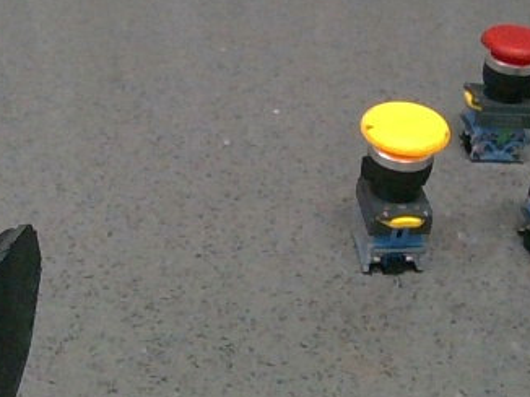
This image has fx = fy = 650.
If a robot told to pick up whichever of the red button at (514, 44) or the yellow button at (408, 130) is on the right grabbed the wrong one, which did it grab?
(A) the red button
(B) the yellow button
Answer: (B) the yellow button
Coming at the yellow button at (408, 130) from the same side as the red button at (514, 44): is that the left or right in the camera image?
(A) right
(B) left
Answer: (A) right
